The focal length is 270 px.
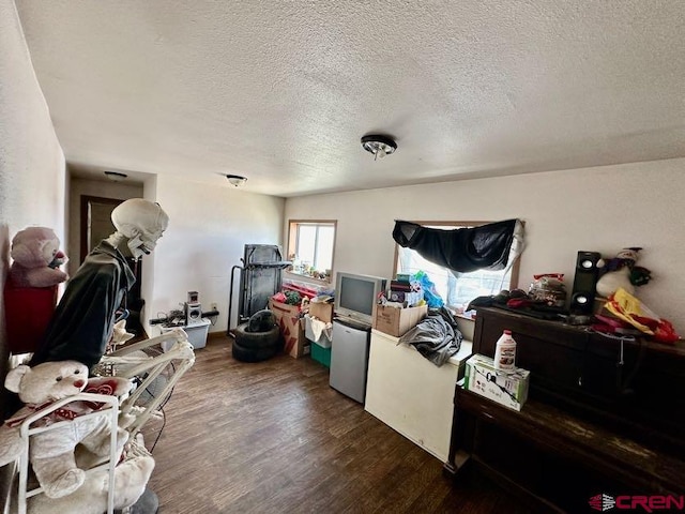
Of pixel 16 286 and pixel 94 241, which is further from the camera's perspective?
pixel 94 241

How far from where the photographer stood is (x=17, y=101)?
100 cm

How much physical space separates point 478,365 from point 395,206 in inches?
78.7

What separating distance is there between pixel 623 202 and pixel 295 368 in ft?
11.5

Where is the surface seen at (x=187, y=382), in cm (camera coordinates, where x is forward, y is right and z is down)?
(298, -169, 137)

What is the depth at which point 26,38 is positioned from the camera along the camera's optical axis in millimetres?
988

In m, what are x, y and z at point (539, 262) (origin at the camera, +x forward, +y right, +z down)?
(2.26, 1.63, 0.05)

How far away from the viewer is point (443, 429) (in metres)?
2.16

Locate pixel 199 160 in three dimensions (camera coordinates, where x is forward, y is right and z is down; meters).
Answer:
(2.62, -1.37, -0.93)

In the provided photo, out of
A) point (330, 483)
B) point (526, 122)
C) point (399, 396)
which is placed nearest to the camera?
point (526, 122)

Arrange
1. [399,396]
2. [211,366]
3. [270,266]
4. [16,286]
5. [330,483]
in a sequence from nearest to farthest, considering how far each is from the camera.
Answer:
[16,286] < [330,483] < [399,396] < [211,366] < [270,266]

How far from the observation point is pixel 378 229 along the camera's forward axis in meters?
3.50

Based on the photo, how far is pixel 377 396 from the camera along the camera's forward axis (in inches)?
105

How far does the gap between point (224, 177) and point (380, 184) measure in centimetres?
192

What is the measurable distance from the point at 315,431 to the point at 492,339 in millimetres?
1679

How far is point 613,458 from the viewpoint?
4.53 feet

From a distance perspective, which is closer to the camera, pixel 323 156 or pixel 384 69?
pixel 384 69

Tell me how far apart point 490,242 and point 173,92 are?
2546 millimetres

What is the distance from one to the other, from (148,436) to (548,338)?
10.1 feet

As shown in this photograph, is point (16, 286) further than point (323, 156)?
No

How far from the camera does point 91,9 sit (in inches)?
33.4

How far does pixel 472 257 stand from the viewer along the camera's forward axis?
8.46 ft

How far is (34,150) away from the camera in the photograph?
1366mm
